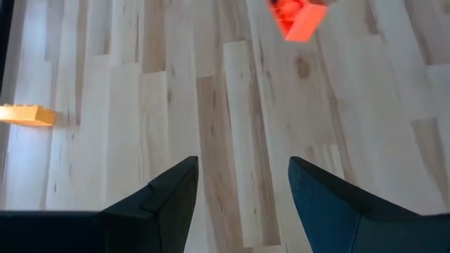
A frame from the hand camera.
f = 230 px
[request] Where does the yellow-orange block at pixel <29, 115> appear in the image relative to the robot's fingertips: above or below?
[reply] above
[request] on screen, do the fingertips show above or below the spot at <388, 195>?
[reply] above
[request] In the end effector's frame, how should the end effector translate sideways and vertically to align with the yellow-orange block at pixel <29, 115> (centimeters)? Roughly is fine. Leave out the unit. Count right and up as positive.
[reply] -29, -3
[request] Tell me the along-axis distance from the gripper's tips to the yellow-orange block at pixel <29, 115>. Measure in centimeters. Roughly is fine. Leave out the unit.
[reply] 20
